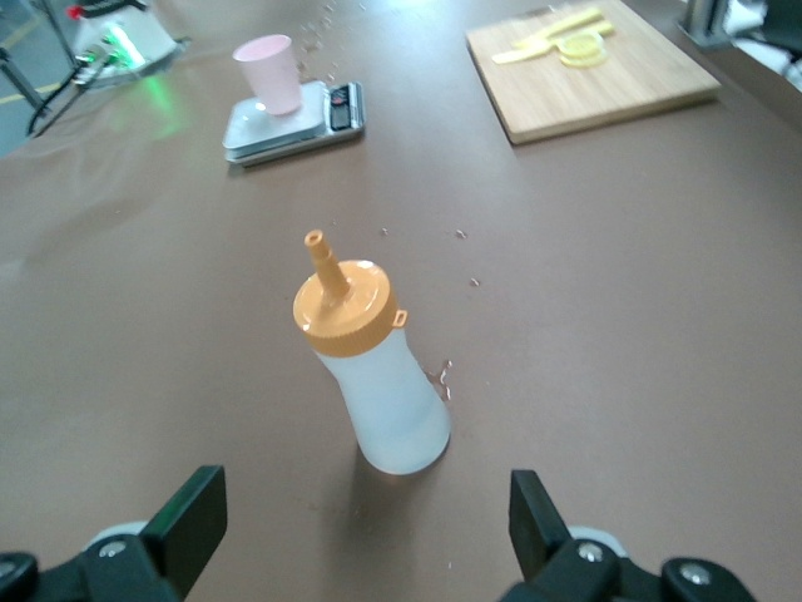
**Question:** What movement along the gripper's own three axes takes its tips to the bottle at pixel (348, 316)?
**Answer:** left by 1.6 centimetres, up by 4.4 centimetres, forward by 8.1 centimetres

